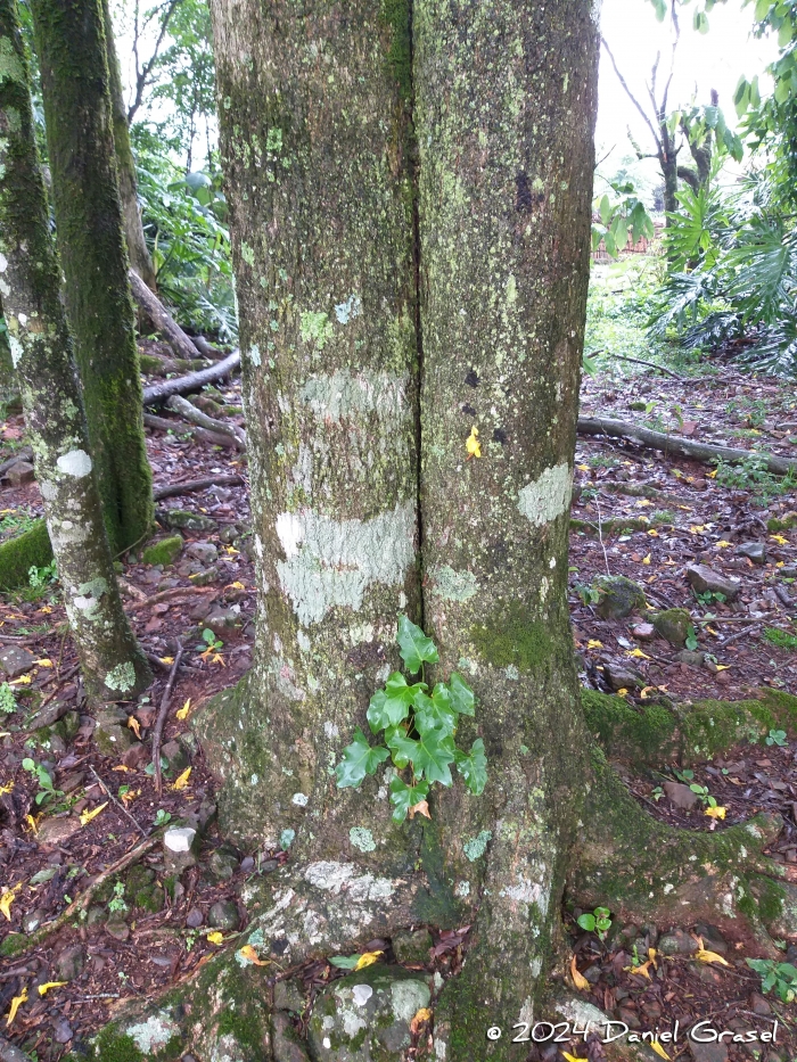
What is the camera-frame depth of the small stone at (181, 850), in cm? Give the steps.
Edges: (179, 827), (179, 874)
Actual size across the view ≈ 16.7 cm
Apparent size = 874 - 827 = 47 px
Focal length ≈ 700 px
Depth = focal length * actual size / apparent size = 700 * 16.7 / 47 = 248.7 cm
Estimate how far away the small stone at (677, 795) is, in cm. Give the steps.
Edges: (665, 781), (690, 810)
Actual size across the view ≈ 15.2 cm
Apparent size = sqrt((690 - 665)^2 + (810 - 781)^2) = 38 px
Depth = focal length * actual size / apparent size = 700 * 15.2 / 38 = 280.0 cm
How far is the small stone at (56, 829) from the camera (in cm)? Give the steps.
Edges: (37, 830), (81, 827)
Actual size across the view ≈ 16.8 cm
Apparent size = sqrt((81 - 37)^2 + (830 - 827)^2) = 44 px
Depth = focal length * actual size / apparent size = 700 * 16.8 / 44 = 267.3 cm
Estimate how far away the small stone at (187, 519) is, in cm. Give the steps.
Edges: (156, 517), (218, 527)
Actual size across the view ≈ 41.1 cm
Apparent size = sqrt((218 - 156)^2 + (527 - 517)^2) = 63 px
Depth = focal length * actual size / apparent size = 700 * 41.1 / 63 = 456.7 cm
